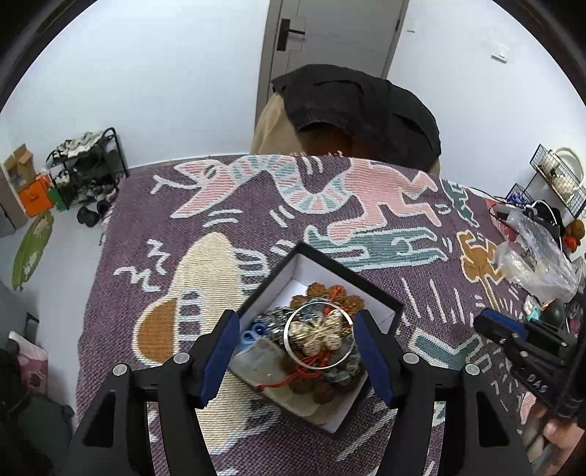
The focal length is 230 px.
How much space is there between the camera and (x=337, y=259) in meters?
0.26

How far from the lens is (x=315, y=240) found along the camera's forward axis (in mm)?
268

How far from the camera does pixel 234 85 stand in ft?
3.58

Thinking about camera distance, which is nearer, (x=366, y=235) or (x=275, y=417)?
(x=275, y=417)

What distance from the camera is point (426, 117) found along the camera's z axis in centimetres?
46.4

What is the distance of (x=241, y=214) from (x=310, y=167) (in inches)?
5.11

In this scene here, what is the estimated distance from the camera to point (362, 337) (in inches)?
3.95

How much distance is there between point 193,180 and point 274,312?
22.1cm

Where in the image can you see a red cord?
[295,375]

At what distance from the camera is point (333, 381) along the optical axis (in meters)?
0.14

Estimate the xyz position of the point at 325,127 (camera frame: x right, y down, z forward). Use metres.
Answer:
(0.069, -0.291, 0.455)

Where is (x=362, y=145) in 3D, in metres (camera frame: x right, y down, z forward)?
(0.175, -0.284, 0.518)

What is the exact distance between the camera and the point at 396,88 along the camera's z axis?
461 millimetres

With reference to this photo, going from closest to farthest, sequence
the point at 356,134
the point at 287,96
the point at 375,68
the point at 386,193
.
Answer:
the point at 386,193
the point at 287,96
the point at 356,134
the point at 375,68

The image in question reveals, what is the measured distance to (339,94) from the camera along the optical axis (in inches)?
16.52

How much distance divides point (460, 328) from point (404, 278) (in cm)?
10.8

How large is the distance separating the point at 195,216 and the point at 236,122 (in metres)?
1.40

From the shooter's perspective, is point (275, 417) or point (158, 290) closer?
point (275, 417)
